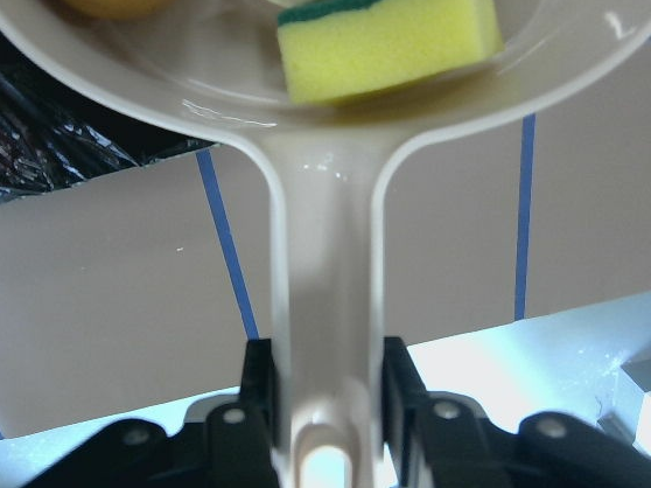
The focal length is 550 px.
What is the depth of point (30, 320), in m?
0.423
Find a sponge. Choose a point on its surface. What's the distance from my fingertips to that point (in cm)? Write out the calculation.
Where the fingertips would meet: pixel (326, 369), depth ≈ 15.9 cm
Sponge: pixel (424, 21), depth ≈ 15.0 cm
Ahead = object depth - fingertip depth = 15.0 - 15.9 = -0.9 cm
Right of the fingertips ≈ 2.6 cm
Down from the fingertips ≈ -9.8 cm
Distance = sqrt(ahead^2 + right^2 + down^2) = sqrt((-0.9)^2 + 2.6^2 + (-9.8)^2) = 10.2 cm
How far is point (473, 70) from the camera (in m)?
0.169
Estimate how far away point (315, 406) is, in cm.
13.9
